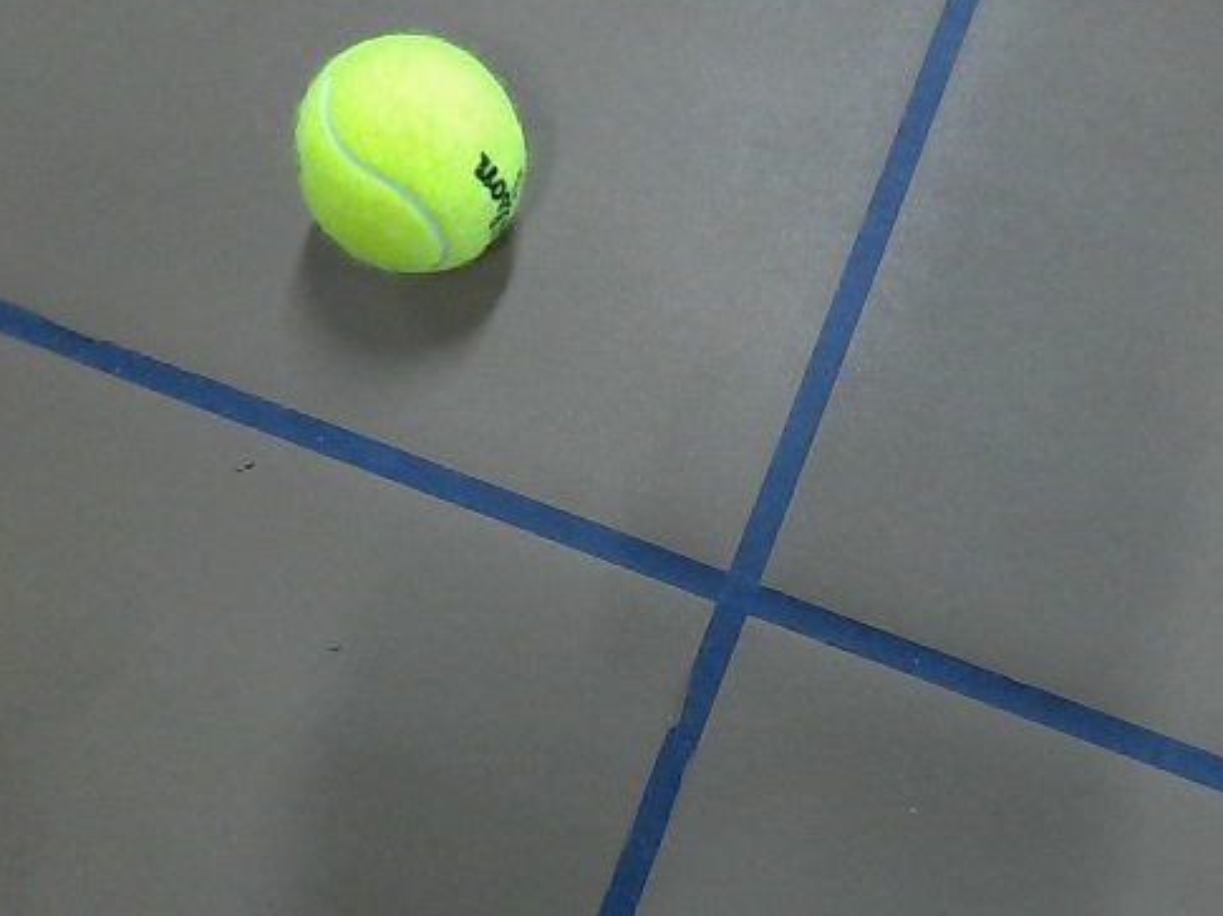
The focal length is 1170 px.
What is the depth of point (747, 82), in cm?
39.0
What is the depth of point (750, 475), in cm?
36.7
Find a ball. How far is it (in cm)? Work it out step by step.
Location: (412, 147)
Opposite edges: (411, 36), (411, 271)
Size in pixels = 271 - 36 = 235 px
Actual size ~ 6.5 cm
Distance = focal length * actual size / size in pixels = 1170 * 6.5 / 235 = 32.4 cm
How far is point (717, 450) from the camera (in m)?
0.368
